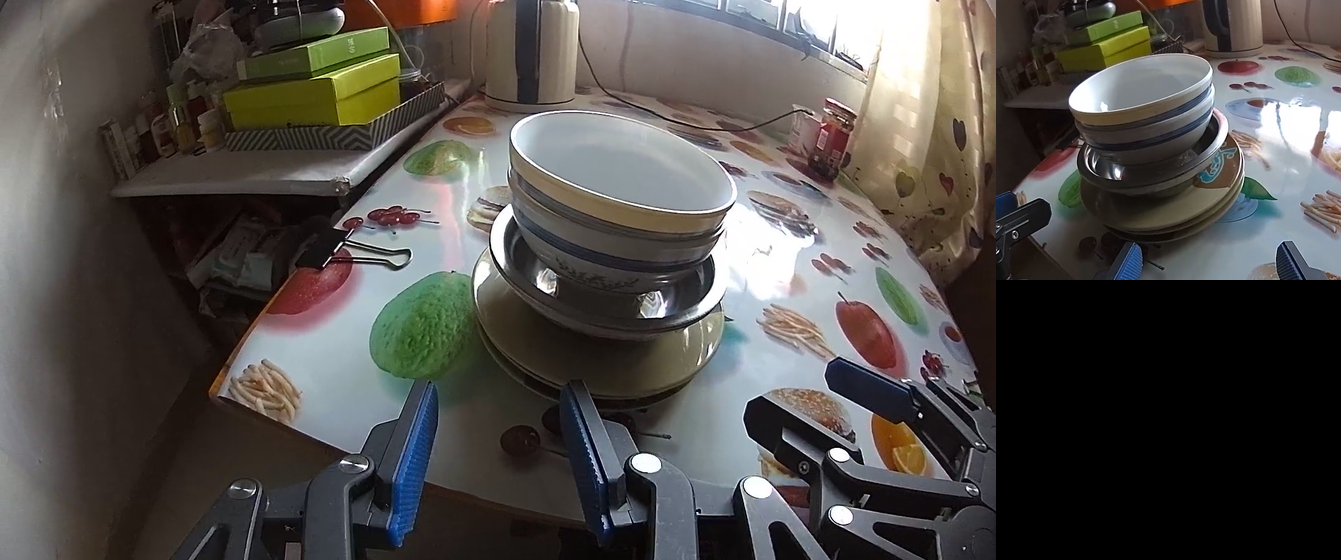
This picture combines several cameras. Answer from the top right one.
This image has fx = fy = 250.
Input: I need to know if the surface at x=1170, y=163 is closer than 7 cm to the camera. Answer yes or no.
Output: no
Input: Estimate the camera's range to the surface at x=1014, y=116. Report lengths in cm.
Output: It's 94.4 cm away.
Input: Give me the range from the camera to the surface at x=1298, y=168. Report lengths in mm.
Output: The camera is 217 mm from the surface at x=1298, y=168.
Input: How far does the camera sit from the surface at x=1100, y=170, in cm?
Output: It's roughly 19.9 cm from the lens.
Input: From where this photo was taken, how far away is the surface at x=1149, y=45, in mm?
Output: Depth: 616 mm.
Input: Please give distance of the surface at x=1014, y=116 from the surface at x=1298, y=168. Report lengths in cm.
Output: I get 109.7 cm.
